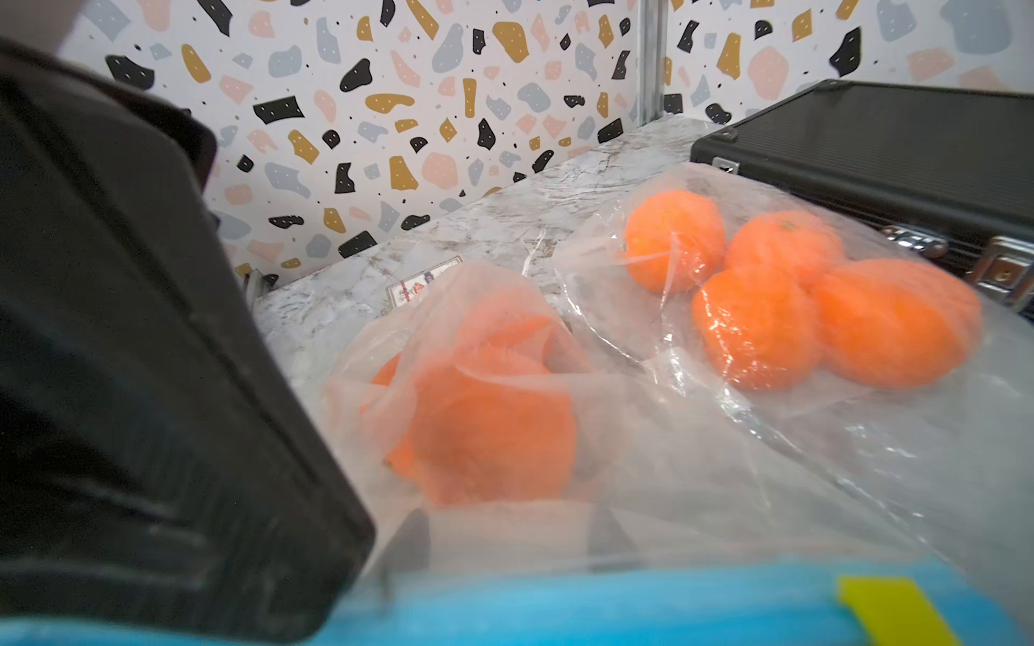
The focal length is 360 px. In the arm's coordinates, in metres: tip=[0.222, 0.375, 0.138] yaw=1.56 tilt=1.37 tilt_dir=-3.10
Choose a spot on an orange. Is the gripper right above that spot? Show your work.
Orange: at (673, 230)
Spot straight below the gripper: (546, 603)
Gap right in the image ≈ 0.104 m
Gap up in the image ≈ 0.185 m
Image right, in the arm's axes = (cos(yaw), sin(yaw)) = (cos(1.56), sin(1.56)) = (0.011, 1.000)
Image up, in the arm's axes = (-sin(yaw), cos(yaw)) = (-1.000, 0.011)
Move = gap right × image right + gap up × image up = 0.104 × (0.011, 1.000) + 0.185 × (-1.000, 0.011) = (-0.184, 0.106) m
Target = tip + move = (0.222, 0.375) + (-0.184, 0.106) = (0.038, 0.481) m
Length of the move = √((-0.184)² + 0.106²) = 0.212 m
Lined up (within 0.02 m)? 0.212 ≥ 0.02, so no
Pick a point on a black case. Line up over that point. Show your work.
Black case: at (917, 160)
Spot straight below the gripper: (546, 603)
Gap right in the image ≈ 0.295 m
Gap up in the image ≈ 0.238 m
Image right, in the arm's axes = (cos(yaw), sin(yaw)) = (cos(1.56), sin(1.56)) = (0.011, 1.000)
Image up, in the arm's axes = (-sin(yaw), cos(yaw)) = (-1.000, 0.011)
Move = gap right × image right + gap up × image up = 0.295 × (0.011, 1.000) + 0.238 × (-1.000, 0.011) = (-0.235, 0.298) m
Target = tip + move = (0.222, 0.375) + (-0.235, 0.298) = (-0.013, 0.673) m
Length of the move = √((-0.235)² + 0.298²) = 0.380 m
Already lined up (within 0.02 m)? 0.380 ≥ 0.02, so no
